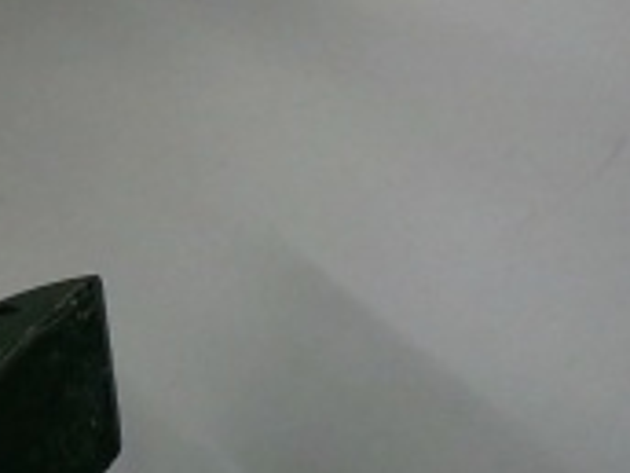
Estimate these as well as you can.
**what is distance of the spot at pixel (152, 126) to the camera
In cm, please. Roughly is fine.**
Roughly 15 centimeters.

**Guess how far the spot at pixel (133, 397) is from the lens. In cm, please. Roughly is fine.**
Roughly 12 centimeters from the viewpoint.

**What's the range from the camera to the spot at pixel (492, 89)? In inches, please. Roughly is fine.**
Roughly 5 inches from the viewpoint.

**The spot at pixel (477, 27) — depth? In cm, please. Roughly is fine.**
Depth: 14 centimeters.

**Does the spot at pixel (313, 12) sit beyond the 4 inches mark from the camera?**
yep

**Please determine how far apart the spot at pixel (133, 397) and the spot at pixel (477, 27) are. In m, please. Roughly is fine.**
Straight line: 0.09 meters.

